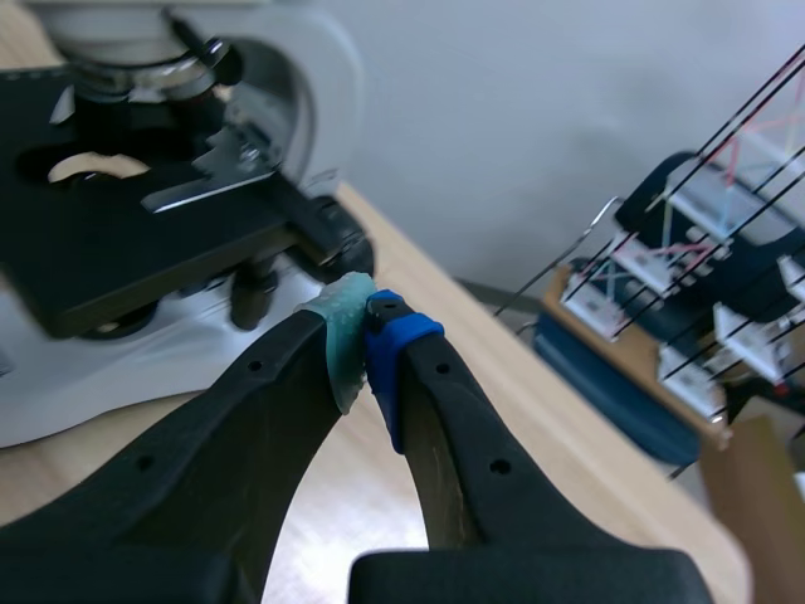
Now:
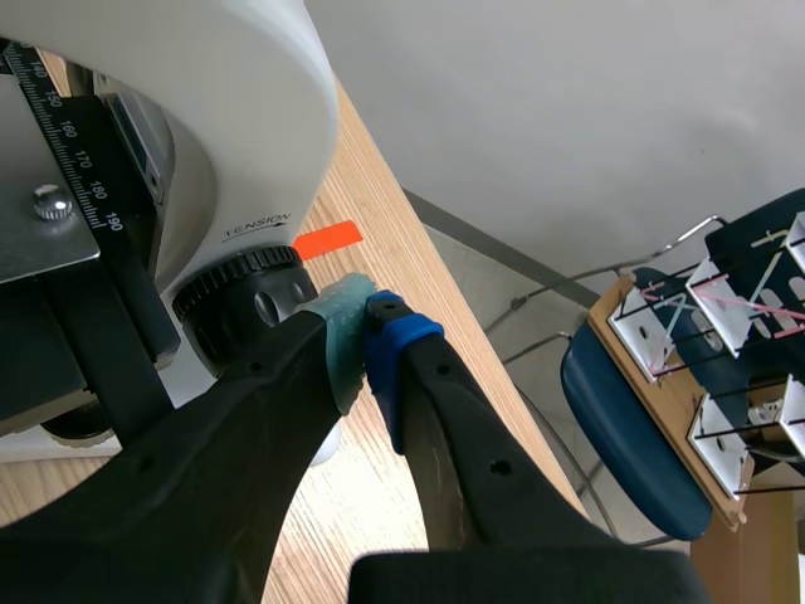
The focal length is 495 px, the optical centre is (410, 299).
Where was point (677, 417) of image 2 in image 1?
[642, 365]
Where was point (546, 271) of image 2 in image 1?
[498, 293]
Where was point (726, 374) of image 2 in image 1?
[668, 319]
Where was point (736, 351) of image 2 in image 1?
[664, 293]
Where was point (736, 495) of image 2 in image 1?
[714, 417]
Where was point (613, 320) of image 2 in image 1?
[563, 301]
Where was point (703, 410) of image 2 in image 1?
[663, 356]
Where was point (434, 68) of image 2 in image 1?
[357, 145]
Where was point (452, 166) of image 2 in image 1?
[392, 223]
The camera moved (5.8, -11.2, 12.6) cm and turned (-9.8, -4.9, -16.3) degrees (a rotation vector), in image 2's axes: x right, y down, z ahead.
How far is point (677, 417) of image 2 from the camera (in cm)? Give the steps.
In image 1: (642, 365)
Lens distortion: small
Without the rotation = (642, 365) rotated by (9.8, 4.9, 16.3) degrees = (673, 352)
Parallax in y = 352 − 417 = -65 px
Pixels from centre = 352 − 299 = 53 px
Depth = (focal length × move down − pixels from centre × move ahead) / parallax = (495 × (-11.2) − 53 × 12.6) / (-65) = (-5544 − 667.8) / (-65) = -6211.8 / (-65) = 95.6 cm
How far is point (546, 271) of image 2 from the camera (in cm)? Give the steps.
In image 1: (498, 293)
Lens distortion: small
Without the rotation = (498, 293) rotated by (9.8, 4.9, 16.3) degrees = (554, 240)
Parallax in y = 240 − 271 = -31 px
Pixels from centre = 240 − 299 = -59 px
Depth = (focal length × move down − pixels from centre × move ahead) / parallax = (495 × (-11.2) − (-59) × 12.6) / (-31) = (-5544 − (-743.4)) / (-31) = -4800.6 / (-31) = 154.9 cm
